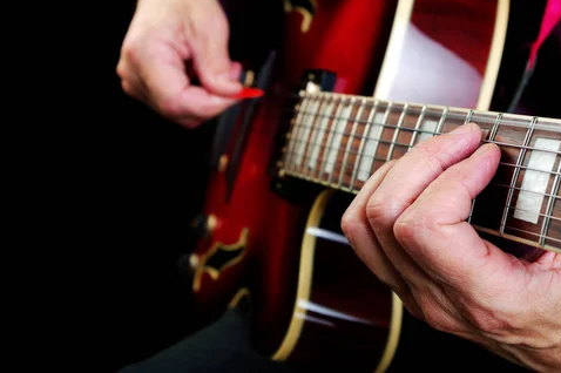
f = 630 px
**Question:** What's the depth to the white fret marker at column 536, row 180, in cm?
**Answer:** Approx. 28.8 centimeters.

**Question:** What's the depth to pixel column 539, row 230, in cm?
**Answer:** Approx. 28.2 centimeters.

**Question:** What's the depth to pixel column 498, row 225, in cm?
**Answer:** Approx. 29.8 centimeters.

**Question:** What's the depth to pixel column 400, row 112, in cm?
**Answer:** Approx. 36.0 centimeters.

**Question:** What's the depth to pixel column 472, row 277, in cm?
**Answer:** Approx. 29.4 centimeters.

